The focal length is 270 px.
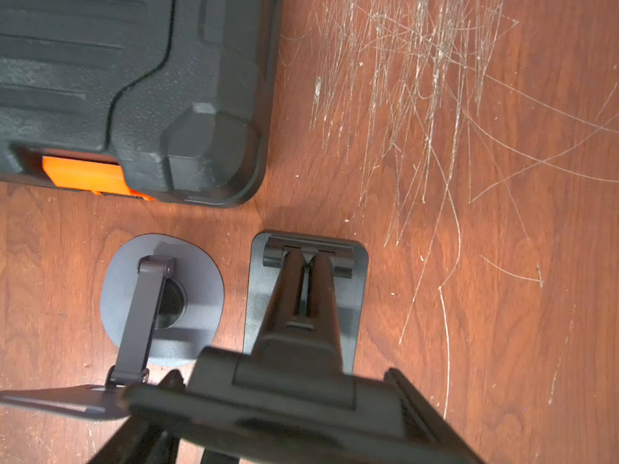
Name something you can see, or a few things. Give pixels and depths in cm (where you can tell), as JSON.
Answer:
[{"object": "top plate", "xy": [289, 408]}, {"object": "unfolded grey stand", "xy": [162, 299], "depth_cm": 17.0}]

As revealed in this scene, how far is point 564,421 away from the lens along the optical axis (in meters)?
0.206

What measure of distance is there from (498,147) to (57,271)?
305mm

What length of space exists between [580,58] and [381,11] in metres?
0.134

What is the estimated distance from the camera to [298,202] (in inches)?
7.17

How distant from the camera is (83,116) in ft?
0.316

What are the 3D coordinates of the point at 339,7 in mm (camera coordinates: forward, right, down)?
(179, 19, -136)

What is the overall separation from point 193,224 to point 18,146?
0.091m

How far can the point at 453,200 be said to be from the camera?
19.1 cm

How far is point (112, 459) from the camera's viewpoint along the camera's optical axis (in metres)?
0.058

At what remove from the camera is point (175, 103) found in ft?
0.321

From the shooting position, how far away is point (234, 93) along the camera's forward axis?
0.339 ft

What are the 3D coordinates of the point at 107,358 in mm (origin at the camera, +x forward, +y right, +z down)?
(177, -139, 81)

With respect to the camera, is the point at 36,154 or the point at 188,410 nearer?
the point at 188,410

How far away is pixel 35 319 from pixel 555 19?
1.290ft

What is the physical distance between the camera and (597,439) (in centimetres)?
20.9

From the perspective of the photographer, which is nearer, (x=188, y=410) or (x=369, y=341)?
(x=188, y=410)

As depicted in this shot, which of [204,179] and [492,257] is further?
[492,257]
